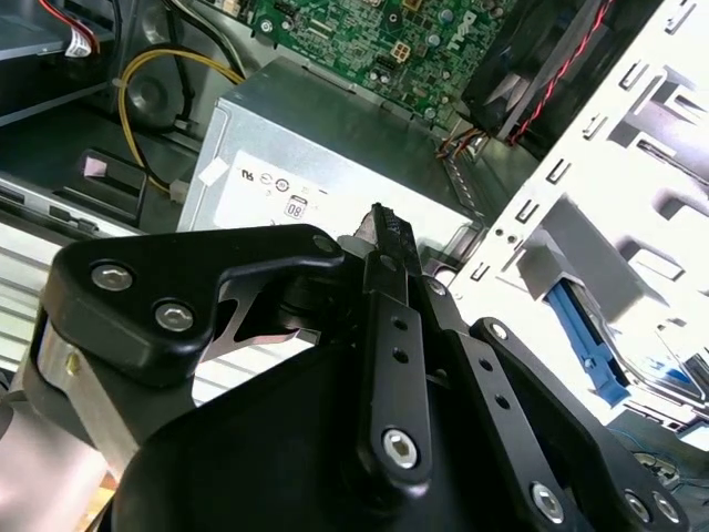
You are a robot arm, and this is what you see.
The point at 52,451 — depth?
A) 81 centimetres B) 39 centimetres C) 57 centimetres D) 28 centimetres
B
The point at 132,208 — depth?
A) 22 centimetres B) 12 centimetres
A
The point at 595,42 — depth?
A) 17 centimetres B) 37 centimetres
A
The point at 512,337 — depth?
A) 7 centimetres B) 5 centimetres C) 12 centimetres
C
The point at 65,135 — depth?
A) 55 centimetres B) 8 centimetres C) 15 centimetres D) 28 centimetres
D
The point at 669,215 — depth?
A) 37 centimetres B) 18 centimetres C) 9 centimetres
A
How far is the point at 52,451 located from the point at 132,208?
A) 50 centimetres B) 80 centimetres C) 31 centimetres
C
